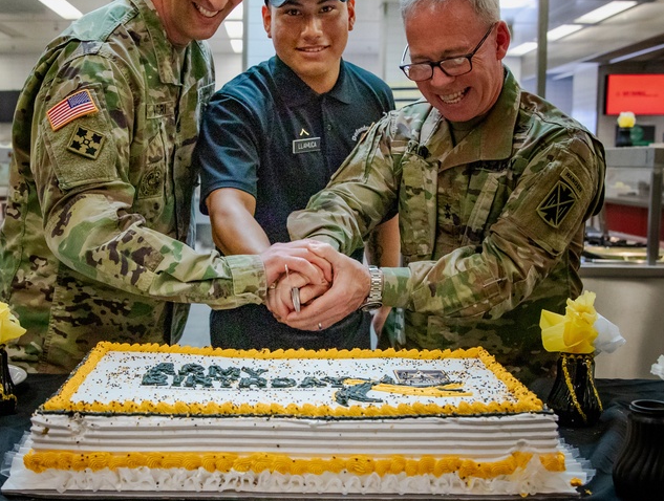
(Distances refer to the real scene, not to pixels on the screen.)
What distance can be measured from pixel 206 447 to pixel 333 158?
1.20 meters

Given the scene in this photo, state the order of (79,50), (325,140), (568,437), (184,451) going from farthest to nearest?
(325,140) → (79,50) → (568,437) → (184,451)

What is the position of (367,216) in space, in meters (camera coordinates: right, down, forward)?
(0.10, -0.09, 2.18)

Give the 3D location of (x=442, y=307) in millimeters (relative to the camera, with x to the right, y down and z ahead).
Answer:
(266, 139, 1961)

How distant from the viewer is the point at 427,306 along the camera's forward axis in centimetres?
196

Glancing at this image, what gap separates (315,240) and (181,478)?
34.1 inches

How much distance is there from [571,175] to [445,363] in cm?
58

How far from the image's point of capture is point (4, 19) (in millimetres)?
11859

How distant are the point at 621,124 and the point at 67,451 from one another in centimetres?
533

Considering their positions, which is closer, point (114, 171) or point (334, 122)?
point (114, 171)

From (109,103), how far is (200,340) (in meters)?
4.09

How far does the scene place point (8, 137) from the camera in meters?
14.5

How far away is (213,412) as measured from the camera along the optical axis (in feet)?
4.17

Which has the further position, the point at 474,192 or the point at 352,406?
the point at 474,192

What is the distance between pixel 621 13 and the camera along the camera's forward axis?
11.7m

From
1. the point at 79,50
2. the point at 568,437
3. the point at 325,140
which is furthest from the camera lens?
the point at 325,140

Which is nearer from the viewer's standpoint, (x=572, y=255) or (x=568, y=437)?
(x=568, y=437)

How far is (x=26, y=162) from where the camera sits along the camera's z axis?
2023 millimetres

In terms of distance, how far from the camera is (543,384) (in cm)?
178

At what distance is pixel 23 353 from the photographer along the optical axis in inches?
78.9

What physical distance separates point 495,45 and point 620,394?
2.81 ft

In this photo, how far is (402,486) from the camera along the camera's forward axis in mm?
1265

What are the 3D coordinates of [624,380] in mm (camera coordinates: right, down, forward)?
(708, 318, 1981)
